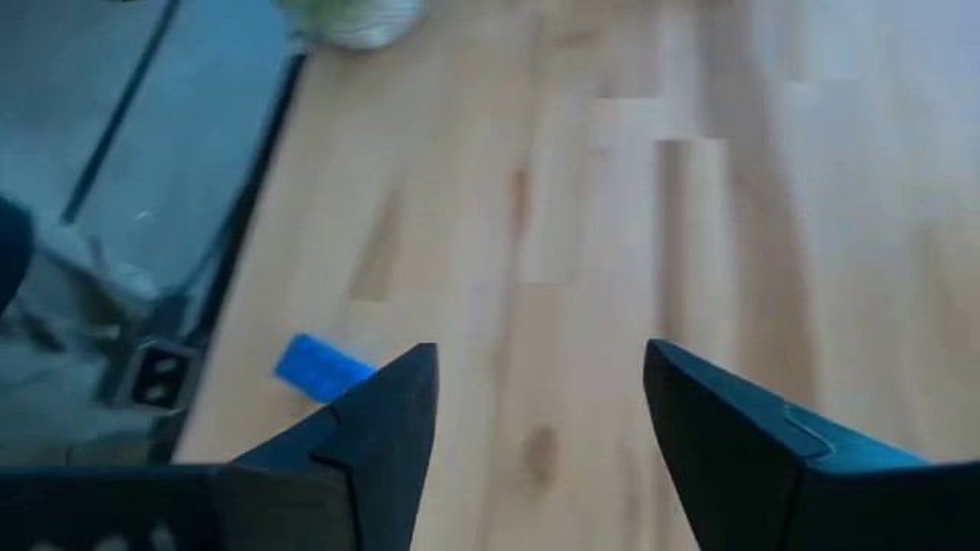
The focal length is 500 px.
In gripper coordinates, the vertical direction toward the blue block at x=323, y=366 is down.
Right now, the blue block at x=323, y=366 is 24.6 cm from the gripper tips.
